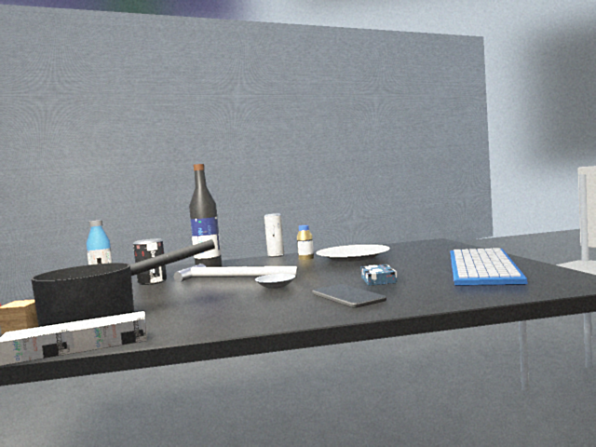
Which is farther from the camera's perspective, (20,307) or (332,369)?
(332,369)

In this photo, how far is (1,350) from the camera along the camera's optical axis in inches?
26.99

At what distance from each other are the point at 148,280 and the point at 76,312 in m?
0.394

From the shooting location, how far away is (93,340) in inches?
28.45

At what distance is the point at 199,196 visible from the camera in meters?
1.332

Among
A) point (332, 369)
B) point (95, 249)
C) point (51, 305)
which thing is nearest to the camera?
point (51, 305)

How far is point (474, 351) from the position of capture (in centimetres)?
232.2

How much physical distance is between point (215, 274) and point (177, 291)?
0.452 ft

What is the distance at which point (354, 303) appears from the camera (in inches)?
33.09

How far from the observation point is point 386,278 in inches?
39.47

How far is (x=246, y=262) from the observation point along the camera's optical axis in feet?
4.785

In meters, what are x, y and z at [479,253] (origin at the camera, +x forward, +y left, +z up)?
(1.187, -0.448, -0.075)

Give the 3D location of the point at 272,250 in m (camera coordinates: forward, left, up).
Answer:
(1.507, 0.080, -0.086)

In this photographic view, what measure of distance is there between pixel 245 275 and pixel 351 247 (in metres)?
0.407

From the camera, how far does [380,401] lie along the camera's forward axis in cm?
188.3

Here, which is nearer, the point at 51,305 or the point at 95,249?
the point at 51,305

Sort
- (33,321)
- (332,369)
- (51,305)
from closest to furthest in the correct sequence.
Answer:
(51,305), (33,321), (332,369)

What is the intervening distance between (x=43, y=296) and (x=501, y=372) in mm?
1879

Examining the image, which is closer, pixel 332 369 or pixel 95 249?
pixel 95 249

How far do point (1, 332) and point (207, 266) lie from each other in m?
0.560

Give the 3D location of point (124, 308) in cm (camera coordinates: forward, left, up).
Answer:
(87.7, 31.7, -15.6)

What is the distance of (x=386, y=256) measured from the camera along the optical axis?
1351 mm

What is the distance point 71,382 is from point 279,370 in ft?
3.385
